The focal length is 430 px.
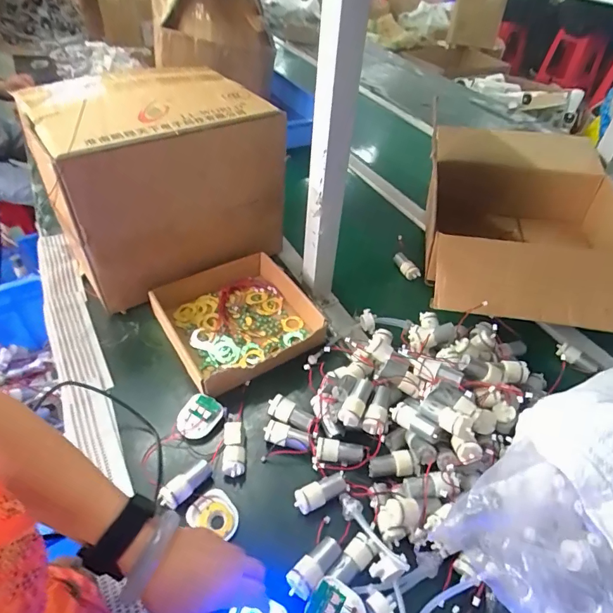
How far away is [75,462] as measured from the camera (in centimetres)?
36.8

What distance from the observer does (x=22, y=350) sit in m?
0.900

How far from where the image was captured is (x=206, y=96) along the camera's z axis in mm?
682

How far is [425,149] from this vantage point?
130.5 cm

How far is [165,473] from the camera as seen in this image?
0.540m

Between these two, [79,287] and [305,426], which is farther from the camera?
[79,287]

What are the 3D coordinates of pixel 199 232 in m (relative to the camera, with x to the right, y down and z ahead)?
(-0.212, -0.146, 0.849)

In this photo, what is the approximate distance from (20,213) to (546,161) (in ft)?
5.340

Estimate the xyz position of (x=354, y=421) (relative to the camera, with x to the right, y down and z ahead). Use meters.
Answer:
(0.059, 0.142, 0.532)

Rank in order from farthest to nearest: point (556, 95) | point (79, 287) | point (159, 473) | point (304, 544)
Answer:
point (556, 95) > point (79, 287) > point (159, 473) > point (304, 544)

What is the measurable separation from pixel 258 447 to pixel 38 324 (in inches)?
24.41

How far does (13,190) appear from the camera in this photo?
1503 millimetres

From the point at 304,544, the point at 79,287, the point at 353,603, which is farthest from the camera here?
the point at 79,287

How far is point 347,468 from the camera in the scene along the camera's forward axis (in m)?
0.542

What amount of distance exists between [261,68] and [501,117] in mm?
913

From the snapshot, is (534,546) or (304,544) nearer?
(534,546)

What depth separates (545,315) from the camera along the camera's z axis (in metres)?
0.682

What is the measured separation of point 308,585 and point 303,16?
7.619 feet

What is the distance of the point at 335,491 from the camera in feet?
1.670

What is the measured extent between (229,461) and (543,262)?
56.5 cm

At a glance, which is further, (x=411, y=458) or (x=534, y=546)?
(x=411, y=458)

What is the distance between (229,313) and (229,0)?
3.425ft

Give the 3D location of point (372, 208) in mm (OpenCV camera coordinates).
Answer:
(166, -247, 1078)
